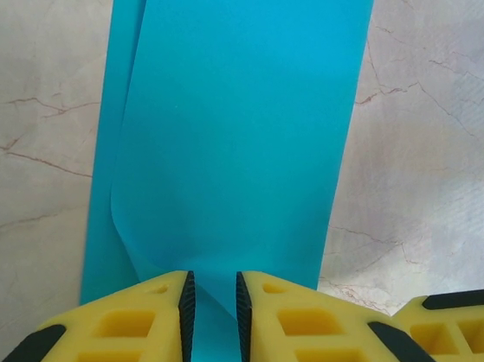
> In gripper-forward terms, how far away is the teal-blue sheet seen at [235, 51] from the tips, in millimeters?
40
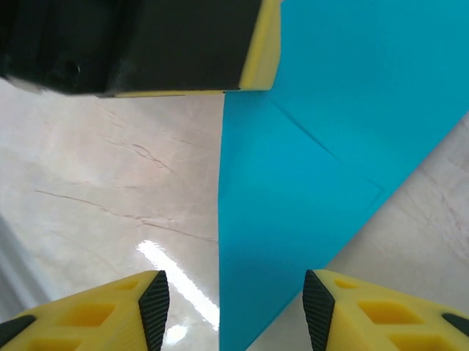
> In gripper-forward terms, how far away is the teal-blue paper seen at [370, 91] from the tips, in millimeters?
64
